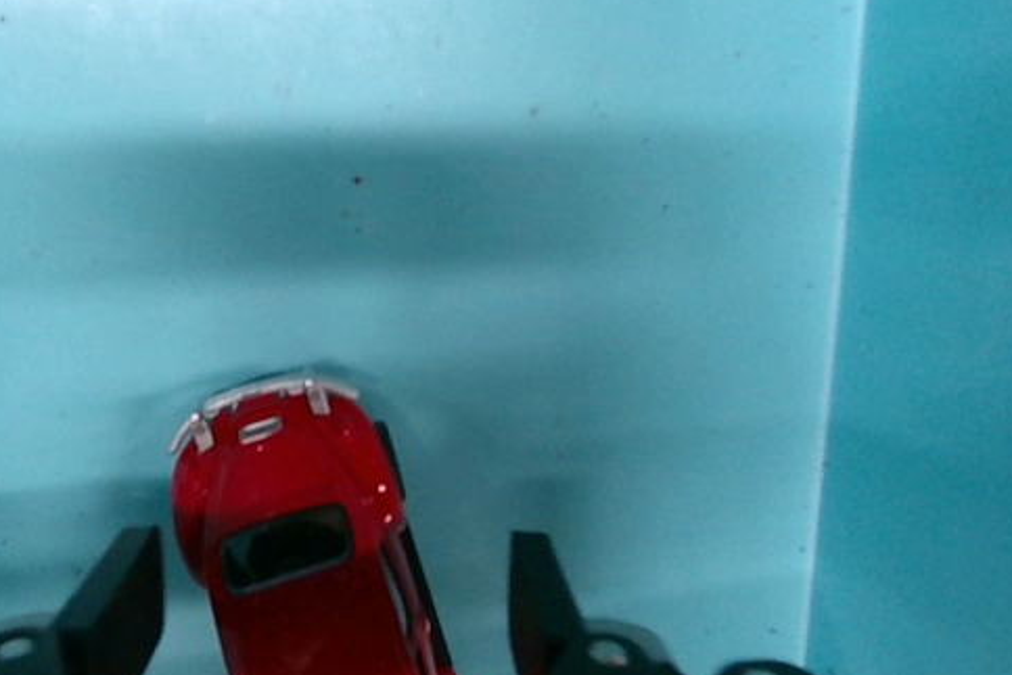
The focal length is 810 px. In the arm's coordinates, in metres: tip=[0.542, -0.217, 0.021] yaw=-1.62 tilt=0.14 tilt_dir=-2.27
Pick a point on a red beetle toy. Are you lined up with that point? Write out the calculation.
Red beetle toy: pixel (306, 604)
Going straight down, the gripper lands at: (340, 569)
Gap right in the picture ≈ -0.007 m
Gap up in the picture ≈ 0.003 m
Picture right, in the arm's axes = (cos(yaw), sin(yaw)) = (cos(-1.62), sin(-1.62)) = (-0.049, -0.999)
Picture up, in the arm's axes = (-sin(yaw), cos(yaw)) = (0.999, -0.049)
Move = gap right × picture right + gap up × picture up = -0.007 × (-0.049, -0.999) + 0.003 × (0.999, -0.049) = (0.003, 0.007) m
Goal = tip + move = (0.542, -0.217) + (0.003, 0.007) = (0.545, -0.210) m
Length of the move = √(0.003² + 0.007²) = 0.008 m
Lined up (within 0.02 m)? 0.008 < 0.02, so yes
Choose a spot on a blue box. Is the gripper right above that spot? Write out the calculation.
Blue box: pixel (350, 84)
Going straight down, the gripper lands at: (340, 569)
Gap right in the picture ≈ 0.004 m
Gap up in the picture ≈ 0.096 m
Picture right, in the arm's axes = (cos(yaw), sin(yaw)) = (cos(-1.62), sin(-1.62)) = (-0.049, -0.999)
Picture up, in the arm's axes = (-sin(yaw), cos(yaw)) = (0.999, -0.049)
Move = gap right × picture right + gap up × picture up = 0.004 × (-0.049, -0.999) + 0.096 × (0.999, -0.049) = (0.096, -0.009) m
Goal = tip + move = (0.542, -0.217) + (0.096, -0.009) = (0.638, -0.226) m
Length of the move = √(0.096² + (-0.009)²) = 0.096 m
Lined up (within 0.02 m)? 0.096 ≥ 0.02, so no
